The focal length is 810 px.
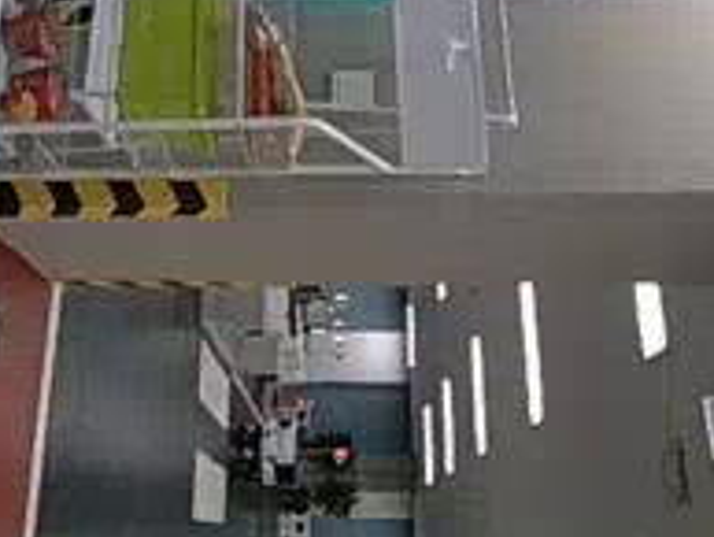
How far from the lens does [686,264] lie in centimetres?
285.9

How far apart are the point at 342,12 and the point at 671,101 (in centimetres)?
97.6

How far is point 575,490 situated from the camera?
18.636 feet

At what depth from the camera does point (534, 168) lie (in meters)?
2.349

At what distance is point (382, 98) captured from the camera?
2.424 meters

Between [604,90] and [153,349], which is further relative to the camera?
[153,349]

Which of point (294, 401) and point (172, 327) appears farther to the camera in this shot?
point (294, 401)

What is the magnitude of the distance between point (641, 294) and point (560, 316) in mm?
1610

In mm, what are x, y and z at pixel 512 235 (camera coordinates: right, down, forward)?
(468, -105, 2620)

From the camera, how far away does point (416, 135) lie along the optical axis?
6.166 ft

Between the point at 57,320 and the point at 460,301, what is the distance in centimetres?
668.8

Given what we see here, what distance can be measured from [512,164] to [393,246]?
1.698 ft

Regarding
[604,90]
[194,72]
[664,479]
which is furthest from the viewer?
[664,479]

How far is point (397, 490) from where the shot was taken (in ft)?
36.624

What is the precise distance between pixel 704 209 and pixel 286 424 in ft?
29.385

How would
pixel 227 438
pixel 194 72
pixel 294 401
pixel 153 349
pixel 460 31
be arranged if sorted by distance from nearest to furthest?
1. pixel 194 72
2. pixel 460 31
3. pixel 153 349
4. pixel 227 438
5. pixel 294 401

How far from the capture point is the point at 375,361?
11.342 meters

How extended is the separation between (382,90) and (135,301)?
2.534 meters

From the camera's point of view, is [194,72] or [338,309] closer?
[194,72]

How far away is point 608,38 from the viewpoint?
8.168 ft

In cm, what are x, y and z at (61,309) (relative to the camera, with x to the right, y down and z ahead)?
(-124.5, 17.4, 323.7)

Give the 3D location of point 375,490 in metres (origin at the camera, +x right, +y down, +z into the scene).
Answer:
(0.202, 3.000, 11.138)

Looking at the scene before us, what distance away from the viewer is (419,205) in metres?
2.411
